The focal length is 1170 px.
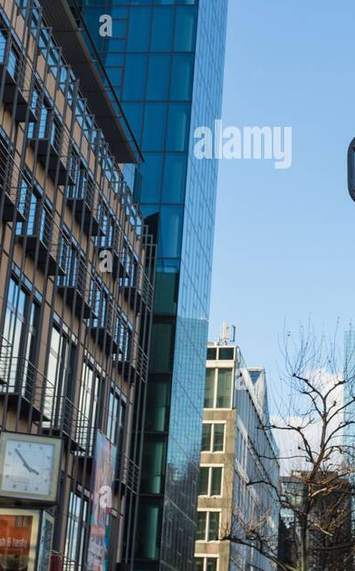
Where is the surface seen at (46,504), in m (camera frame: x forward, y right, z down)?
(21.76, -2.36, 3.94)

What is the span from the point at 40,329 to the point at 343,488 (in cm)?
1226

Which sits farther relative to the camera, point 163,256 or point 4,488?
point 163,256

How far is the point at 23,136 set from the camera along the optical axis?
1267 inches

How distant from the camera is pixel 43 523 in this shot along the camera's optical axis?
21811 mm

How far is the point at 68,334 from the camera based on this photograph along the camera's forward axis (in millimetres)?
38591

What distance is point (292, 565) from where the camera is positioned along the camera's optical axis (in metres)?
39.0

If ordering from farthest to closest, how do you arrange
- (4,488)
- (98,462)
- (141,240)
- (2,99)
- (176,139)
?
(176,139), (141,240), (98,462), (2,99), (4,488)

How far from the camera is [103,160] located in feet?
143

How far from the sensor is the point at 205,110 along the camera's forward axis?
66283 mm

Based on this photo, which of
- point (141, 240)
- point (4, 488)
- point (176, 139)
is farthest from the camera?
point (176, 139)

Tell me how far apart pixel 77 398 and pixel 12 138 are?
1159cm

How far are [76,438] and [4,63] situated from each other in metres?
14.1

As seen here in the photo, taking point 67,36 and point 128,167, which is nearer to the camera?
point 67,36

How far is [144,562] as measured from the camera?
56.5 meters

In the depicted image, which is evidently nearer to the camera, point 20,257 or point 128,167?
point 20,257

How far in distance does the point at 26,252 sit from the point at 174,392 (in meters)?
28.1

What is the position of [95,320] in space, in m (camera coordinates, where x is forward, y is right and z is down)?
(42.29, -2.92, 1.22)

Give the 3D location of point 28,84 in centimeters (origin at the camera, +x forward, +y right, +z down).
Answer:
(3243, -415, -558)

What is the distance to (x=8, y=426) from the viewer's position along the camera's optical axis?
104 feet

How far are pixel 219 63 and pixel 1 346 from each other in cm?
4518

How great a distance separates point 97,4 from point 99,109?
21.9m

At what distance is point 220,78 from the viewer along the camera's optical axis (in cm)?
7287
